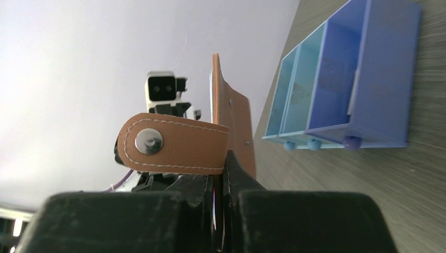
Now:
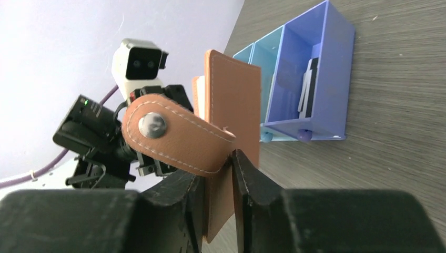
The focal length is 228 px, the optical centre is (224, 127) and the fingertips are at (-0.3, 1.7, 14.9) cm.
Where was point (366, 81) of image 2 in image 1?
[435, 72]
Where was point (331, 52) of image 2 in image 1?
[380, 43]
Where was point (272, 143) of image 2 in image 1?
[324, 150]
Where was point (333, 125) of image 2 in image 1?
[387, 130]
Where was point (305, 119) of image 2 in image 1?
[343, 126]
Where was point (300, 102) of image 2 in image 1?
[350, 104]
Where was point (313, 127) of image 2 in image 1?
[360, 133]
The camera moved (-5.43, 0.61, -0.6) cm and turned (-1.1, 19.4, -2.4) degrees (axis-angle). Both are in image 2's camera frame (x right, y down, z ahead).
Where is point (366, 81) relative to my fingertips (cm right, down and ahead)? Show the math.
Match in image 1: (435, 72)
Lens distortion: small
Corrected for the turn = (435, 72) rotated by (1.1, -19.4, 2.4) degrees = (325, 85)
Disparity in x = 325 - 366 = -41 px
Pixels from centre = 325 - 224 = 101 px
Depth = (focal length * move right - pixels from centre * move ahead) / disparity = (228 * (-5.43) - 101 * (-0.6)) / (-41) = (-1238.04 - (-60.6)) / (-41) = -1177.44 / (-41) = 28.7 cm
Right of the camera ~ 18.0 cm
Down from the camera ~ -5.8 cm
From the fingertips = (right, down, depth) - fingertips = (18.0, -5.8, 28.7) - (-0.3, 1.7, 14.9) = (18.3, -7.5, 13.8) cm
If I closed now, would that point be between the fingertips? no
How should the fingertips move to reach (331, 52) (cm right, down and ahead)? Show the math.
Match in image 1: (380, 43)
Lens distortion: small
Corrected for the turn = (380, 43) rotated by (1.1, -19.4, 2.4) degrees = (288, 55)
Disparity in x = 288 - 331 = -43 px
Pixels from centre = 288 - 224 = 64 px
Depth = (focal length * move right - pixels from centre * move ahead) / disparity = (228 * (-5.43) - 64 * (-0.6)) / (-43) = (-1238.04 - (-38.4)) / (-43) = -1199.64 / (-43) = 27.9 cm
Right of the camera = (x - centre x) * depth / focal length = (331 - 224) * 27.9 / 228 = 13.1 cm
Down from the camera = (y - centre y) * depth / focal length = (52 - 127) * 27.9 / 228 = -9.2 cm
From the fingertips = (right, down, depth) - fingertips = (13.1, -9.2, 27.9) - (-0.3, 1.7, 14.9) = (13.4, -10.9, 13.0) cm
If I closed now, would that point be between the fingertips? no
